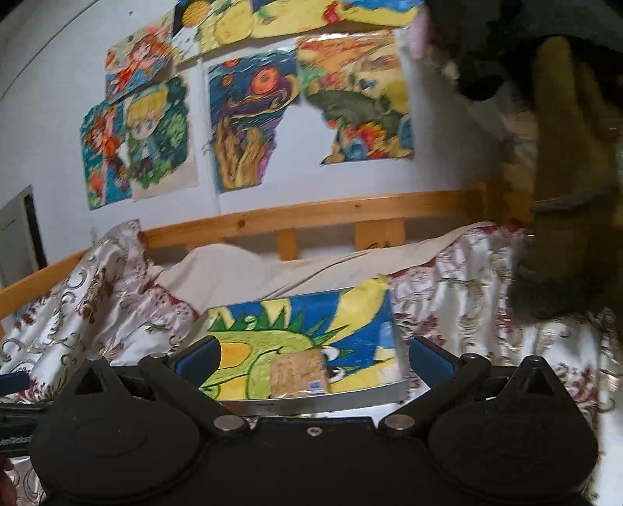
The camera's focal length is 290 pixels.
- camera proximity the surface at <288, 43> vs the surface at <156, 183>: The surface at <288, 43>
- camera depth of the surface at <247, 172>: 28.8 inches
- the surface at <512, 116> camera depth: 13.9 inches
